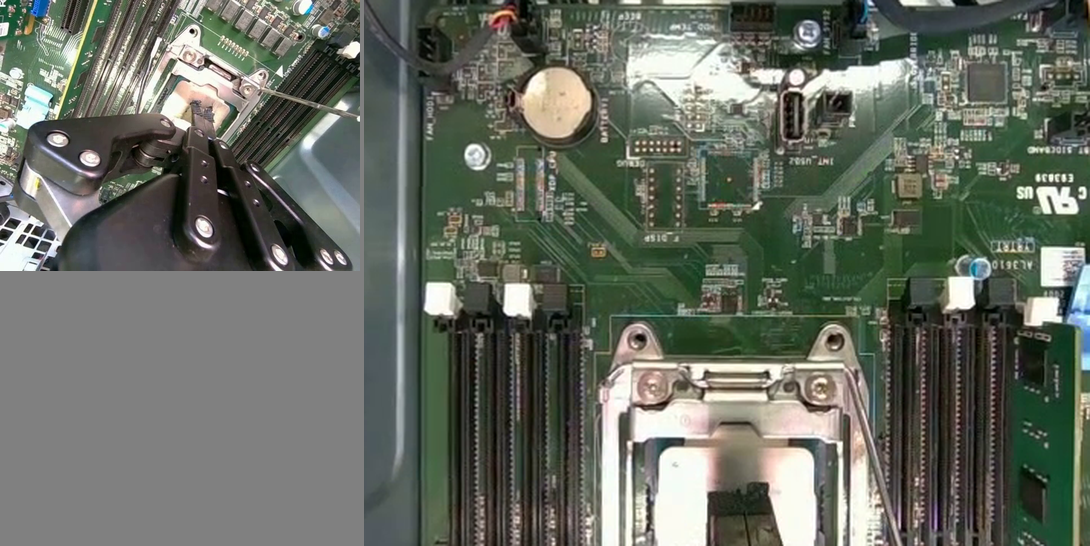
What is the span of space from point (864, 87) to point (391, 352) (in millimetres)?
151

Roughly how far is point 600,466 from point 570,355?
0.106ft

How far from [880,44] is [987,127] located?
0.039 metres

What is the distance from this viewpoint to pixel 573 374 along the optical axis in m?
0.169

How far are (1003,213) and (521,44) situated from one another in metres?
0.144

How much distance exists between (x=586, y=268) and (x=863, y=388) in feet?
0.280

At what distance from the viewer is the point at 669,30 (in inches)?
6.77

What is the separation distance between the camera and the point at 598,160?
6.75 inches

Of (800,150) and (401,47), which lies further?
(800,150)

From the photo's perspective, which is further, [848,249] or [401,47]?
[848,249]

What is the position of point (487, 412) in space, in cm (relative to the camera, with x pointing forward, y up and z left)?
(16.8, -3.9, 6.7)

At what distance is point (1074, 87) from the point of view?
0.176 meters

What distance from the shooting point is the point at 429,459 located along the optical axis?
0.551 feet

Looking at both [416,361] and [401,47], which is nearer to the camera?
[401,47]

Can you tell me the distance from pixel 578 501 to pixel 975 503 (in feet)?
0.367

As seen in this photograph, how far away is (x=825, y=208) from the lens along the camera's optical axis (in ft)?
0.571

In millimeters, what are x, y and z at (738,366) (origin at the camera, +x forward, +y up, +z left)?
(168, -26, -3)

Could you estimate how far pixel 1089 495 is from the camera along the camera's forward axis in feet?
0.582

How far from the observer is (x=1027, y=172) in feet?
0.578

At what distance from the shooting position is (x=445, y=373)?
6.58 inches

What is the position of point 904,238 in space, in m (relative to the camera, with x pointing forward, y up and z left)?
(0.175, 0.010, -0.051)
